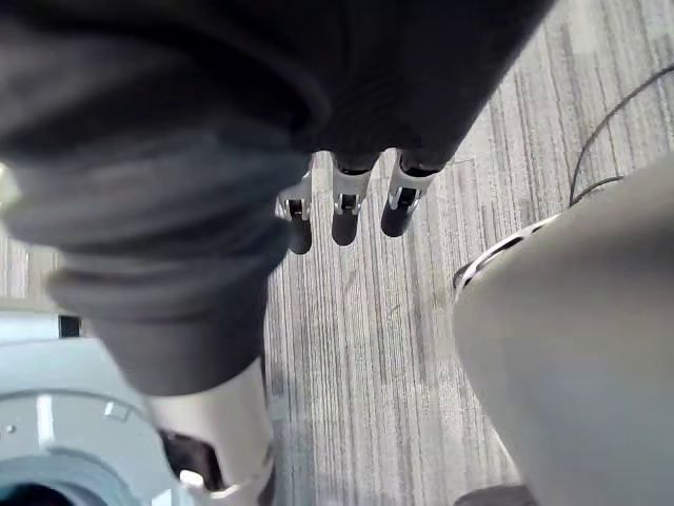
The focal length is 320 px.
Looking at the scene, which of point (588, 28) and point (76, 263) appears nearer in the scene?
point (76, 263)

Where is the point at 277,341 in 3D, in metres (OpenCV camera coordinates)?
(-0.104, 0.152, 0.652)

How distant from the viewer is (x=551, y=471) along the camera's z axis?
121 millimetres

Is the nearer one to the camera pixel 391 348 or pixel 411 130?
pixel 411 130

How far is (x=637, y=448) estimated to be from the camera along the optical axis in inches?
3.38

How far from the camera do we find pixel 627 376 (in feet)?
0.276

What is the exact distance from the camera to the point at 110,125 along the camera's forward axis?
0.117 feet

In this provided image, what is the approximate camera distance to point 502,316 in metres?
0.143

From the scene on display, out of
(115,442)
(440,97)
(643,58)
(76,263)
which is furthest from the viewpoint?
(643,58)

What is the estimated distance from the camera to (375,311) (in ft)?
1.937

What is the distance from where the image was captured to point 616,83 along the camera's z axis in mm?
498

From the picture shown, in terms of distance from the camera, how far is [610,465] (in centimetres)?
9.6

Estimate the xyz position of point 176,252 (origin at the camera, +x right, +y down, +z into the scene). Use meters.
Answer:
(-0.022, -0.002, 0.047)

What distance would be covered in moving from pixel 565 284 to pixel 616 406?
0.037 meters

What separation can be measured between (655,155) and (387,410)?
585 millimetres

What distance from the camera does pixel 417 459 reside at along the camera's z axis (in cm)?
54.5

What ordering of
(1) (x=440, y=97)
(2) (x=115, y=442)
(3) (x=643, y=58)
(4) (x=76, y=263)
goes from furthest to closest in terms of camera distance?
(3) (x=643, y=58) → (2) (x=115, y=442) → (1) (x=440, y=97) → (4) (x=76, y=263)

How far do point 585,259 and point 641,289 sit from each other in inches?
0.76

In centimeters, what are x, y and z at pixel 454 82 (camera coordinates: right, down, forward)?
(2.5, -3.6, 6.3)

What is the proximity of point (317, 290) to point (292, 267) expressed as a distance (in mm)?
74

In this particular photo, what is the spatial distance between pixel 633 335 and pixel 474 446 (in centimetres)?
53.9
